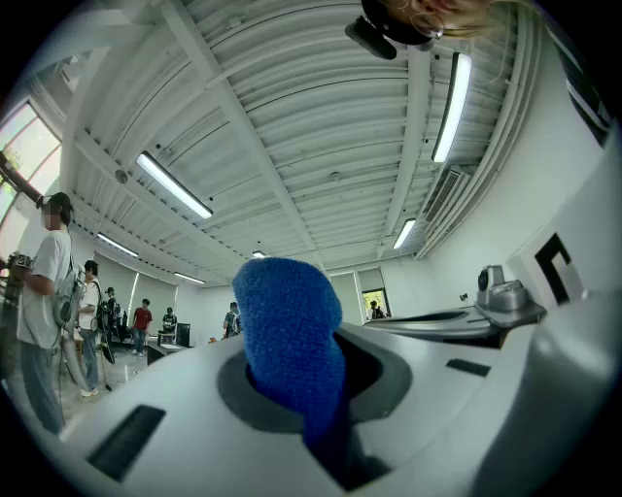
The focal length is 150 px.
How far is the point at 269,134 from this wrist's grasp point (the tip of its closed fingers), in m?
1.814

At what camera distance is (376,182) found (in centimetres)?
200.2

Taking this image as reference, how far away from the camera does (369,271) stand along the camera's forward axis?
4.409 m

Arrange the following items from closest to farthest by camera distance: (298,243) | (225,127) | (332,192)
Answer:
(225,127), (332,192), (298,243)

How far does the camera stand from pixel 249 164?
1.571 m

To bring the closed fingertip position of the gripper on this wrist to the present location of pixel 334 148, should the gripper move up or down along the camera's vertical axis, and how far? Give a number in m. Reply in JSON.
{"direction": "up", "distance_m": 1.249}

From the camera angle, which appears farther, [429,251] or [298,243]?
[429,251]

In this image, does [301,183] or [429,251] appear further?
[429,251]

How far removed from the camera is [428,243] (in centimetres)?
319.1

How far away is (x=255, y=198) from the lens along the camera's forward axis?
2.050 m

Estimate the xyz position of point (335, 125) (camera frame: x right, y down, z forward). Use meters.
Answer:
(0.273, -1.328, 1.280)

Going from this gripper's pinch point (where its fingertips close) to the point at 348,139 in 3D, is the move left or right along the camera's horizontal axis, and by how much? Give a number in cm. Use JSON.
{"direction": "right", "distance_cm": 42.9}

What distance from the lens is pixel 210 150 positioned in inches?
51.45

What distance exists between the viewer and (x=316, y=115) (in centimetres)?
118.0

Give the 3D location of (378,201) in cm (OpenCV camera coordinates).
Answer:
(119.2, -85.1, 236.3)

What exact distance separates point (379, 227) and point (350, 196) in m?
1.294

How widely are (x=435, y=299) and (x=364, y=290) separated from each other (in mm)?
2145

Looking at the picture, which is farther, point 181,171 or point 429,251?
point 429,251

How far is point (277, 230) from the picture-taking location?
2.829 meters

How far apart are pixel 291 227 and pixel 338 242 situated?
127.9cm

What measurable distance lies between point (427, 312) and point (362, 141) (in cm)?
443.7

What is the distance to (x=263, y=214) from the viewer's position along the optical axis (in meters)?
2.360

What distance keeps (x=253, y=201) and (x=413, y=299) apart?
4.661 meters

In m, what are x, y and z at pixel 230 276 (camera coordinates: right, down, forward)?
(-2.835, 0.937, 4.867)

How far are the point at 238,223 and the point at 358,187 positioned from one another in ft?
6.922

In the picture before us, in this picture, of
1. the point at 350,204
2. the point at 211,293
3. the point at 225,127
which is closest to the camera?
the point at 225,127

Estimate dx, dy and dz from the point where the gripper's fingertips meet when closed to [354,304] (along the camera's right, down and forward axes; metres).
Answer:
(1.320, 1.584, 4.076)
